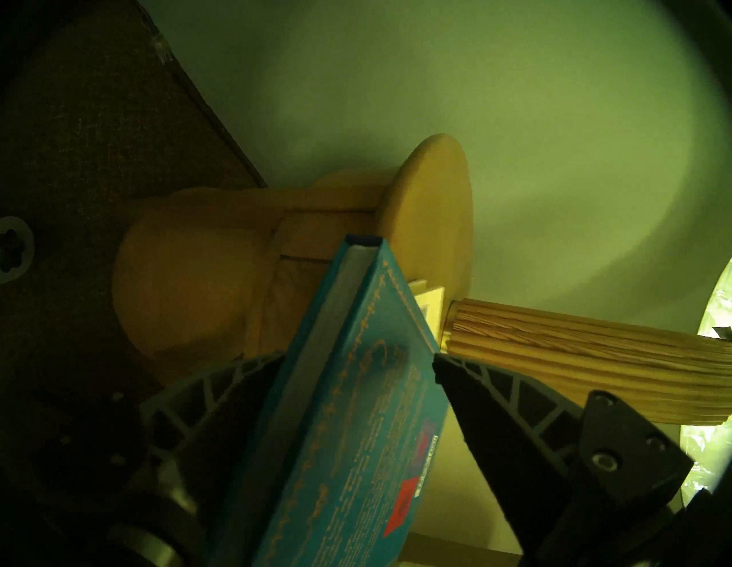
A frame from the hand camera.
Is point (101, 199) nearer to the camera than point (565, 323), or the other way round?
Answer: point (565, 323)
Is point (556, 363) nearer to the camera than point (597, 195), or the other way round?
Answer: point (556, 363)
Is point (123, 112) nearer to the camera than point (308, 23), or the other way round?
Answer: point (308, 23)
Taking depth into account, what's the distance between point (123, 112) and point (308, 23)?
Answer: 16.6 inches
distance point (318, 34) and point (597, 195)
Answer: 23.1 inches
